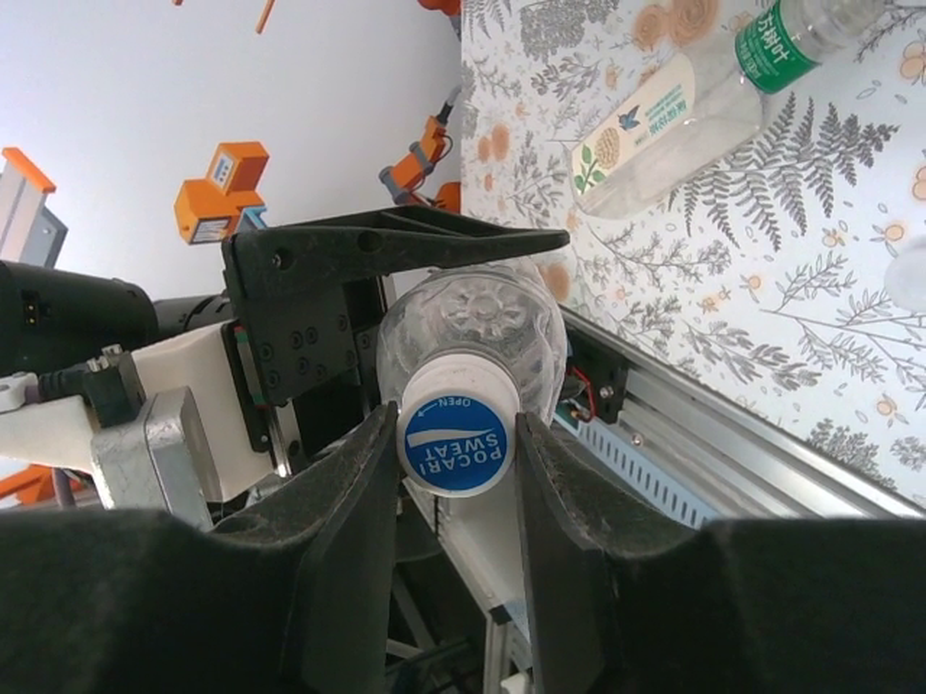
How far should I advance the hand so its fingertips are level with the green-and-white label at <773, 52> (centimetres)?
It's 22.5 cm.
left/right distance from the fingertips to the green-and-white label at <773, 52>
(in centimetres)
Looks like 16.1 cm right.
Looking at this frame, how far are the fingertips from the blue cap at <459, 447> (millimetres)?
Around 14 mm to the blue cap at <459, 447>.
